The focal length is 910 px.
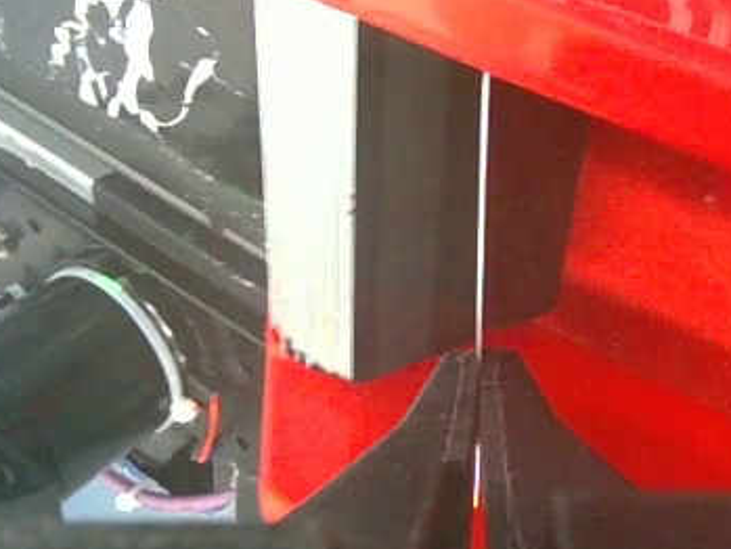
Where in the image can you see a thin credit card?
[484,204]

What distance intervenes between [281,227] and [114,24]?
12.1 cm

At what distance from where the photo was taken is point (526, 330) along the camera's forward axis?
21.8 centimetres

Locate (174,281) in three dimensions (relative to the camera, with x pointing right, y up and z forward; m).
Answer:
(-0.061, -0.002, 0.311)

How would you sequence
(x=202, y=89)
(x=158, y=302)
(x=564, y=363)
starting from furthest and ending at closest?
(x=158, y=302), (x=202, y=89), (x=564, y=363)

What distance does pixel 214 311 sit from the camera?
30.3 cm

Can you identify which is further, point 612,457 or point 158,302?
point 158,302

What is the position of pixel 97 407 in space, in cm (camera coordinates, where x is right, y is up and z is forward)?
(-8.1, -4.1, 29.3)

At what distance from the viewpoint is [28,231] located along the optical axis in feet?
1.158

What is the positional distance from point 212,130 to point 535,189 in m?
0.116

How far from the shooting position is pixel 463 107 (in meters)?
0.158

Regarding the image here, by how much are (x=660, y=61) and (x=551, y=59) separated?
0.040 ft

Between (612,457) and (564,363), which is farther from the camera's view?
(564,363)

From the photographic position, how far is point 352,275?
0.570 feet

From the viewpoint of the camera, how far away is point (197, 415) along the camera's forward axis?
0.334 m

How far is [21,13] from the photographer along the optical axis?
0.967 feet

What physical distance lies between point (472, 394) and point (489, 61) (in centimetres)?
4.6

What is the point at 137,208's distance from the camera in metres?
0.308
